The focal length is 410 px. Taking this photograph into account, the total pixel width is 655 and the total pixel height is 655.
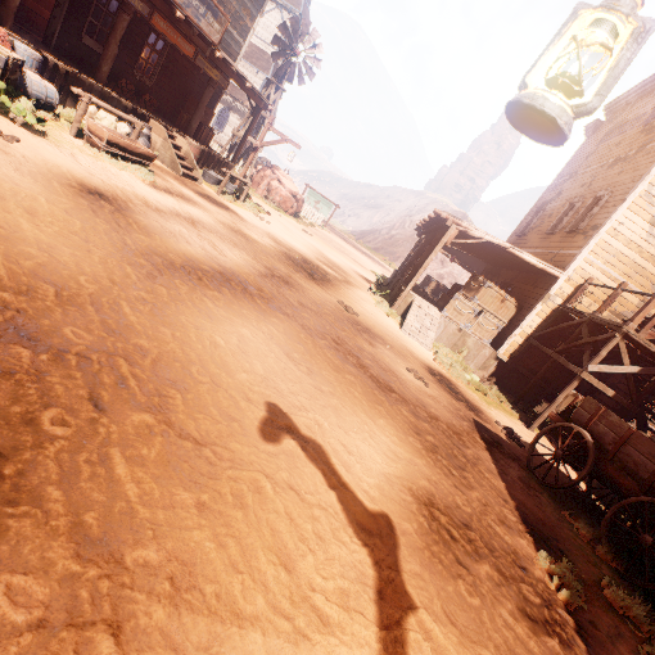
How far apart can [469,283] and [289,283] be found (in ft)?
27.0

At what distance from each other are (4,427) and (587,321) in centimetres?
1309

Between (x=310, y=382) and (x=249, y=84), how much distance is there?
14.3 m

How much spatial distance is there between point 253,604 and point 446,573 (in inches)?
72.8

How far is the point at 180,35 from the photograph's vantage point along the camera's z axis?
12283mm

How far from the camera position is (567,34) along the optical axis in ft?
4.62

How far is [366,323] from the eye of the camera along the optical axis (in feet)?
34.0

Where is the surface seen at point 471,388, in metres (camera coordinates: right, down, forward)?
(3.91, 1.69, 11.12)

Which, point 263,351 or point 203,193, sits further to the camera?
point 203,193

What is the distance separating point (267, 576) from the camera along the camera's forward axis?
2155 mm

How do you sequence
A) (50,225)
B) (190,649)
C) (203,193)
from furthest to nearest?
(203,193) → (50,225) → (190,649)

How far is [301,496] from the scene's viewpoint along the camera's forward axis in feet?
9.62

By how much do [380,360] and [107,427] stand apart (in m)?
5.98

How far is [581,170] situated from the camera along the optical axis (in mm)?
19064

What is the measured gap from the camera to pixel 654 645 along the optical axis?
12.7 feet

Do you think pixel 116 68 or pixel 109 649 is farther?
pixel 116 68

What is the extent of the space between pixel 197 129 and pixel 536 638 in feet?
59.0

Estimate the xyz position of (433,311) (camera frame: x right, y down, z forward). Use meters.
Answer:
(3.61, -0.50, 14.19)

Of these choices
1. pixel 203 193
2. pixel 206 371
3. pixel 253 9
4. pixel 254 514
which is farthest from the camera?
pixel 253 9

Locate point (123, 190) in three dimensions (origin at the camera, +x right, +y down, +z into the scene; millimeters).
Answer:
(-3680, -2441, 7525)

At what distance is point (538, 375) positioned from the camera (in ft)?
39.6

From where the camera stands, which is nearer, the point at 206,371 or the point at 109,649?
the point at 109,649

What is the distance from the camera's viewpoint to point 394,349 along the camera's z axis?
946 cm
